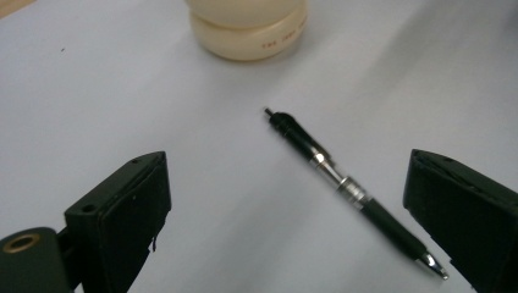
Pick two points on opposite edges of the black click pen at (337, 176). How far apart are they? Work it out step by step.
Physical size ≈ 14.4 cm
Edge pixels: (267, 108), (440, 276)
Apparent size = √((440 - 267)² + (276 - 108)²) = 241 px
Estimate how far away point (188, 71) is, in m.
0.23
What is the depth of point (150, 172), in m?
0.08
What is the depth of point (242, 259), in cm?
15.6
